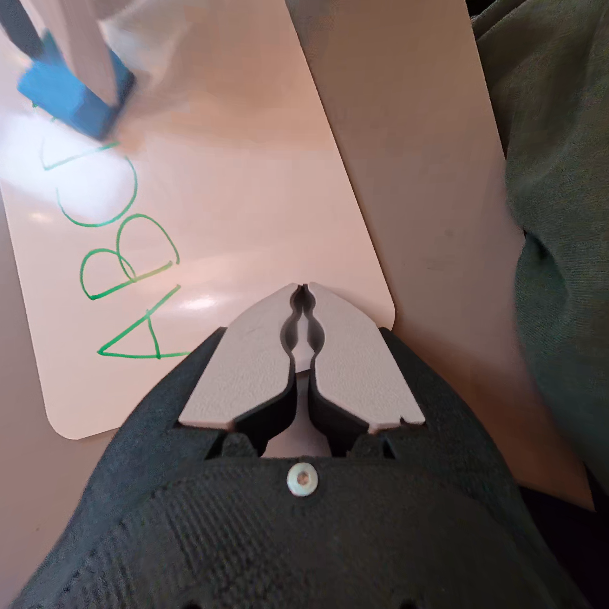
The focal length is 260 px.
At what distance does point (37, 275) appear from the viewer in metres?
0.18

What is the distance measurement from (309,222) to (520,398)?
146 millimetres

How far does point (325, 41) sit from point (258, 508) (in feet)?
0.74

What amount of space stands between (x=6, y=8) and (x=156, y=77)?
2.83 inches

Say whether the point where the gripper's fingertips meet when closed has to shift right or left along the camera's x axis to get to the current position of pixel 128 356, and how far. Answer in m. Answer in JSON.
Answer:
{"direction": "left", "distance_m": 0.112}

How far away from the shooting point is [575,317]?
0.11m

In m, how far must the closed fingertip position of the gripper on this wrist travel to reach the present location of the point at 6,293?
0.21

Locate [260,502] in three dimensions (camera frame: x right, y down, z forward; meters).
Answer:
(-0.008, 0.036, 0.047)

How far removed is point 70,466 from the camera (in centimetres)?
16.6

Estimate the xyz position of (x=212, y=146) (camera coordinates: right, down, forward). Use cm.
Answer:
(-5.8, -10.0, 16.2)

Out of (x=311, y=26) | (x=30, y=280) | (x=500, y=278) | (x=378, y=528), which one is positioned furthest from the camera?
(x=30, y=280)

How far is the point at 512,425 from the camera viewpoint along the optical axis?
0.427 ft

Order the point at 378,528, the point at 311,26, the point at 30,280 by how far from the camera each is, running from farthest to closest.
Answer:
1. the point at 30,280
2. the point at 311,26
3. the point at 378,528

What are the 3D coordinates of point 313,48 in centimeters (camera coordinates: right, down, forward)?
(0.6, -15.6, 15.6)

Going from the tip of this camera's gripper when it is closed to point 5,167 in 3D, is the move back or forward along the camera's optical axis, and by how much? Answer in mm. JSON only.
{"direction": "forward", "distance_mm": 41}

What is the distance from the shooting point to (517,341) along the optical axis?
13.2cm

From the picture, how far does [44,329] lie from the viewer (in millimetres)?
174

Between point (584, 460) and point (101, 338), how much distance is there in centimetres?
27.3

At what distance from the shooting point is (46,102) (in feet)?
0.51

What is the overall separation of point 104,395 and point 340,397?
17.1 centimetres

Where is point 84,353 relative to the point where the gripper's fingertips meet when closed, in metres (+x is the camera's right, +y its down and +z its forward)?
(-0.144, 0.041, 0.023)

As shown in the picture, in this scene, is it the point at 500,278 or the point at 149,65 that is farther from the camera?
the point at 149,65

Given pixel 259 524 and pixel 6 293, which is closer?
pixel 259 524

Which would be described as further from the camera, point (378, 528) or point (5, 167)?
point (5, 167)

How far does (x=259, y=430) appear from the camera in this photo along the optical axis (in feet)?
0.23

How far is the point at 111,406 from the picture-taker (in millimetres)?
163

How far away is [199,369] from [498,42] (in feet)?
0.76
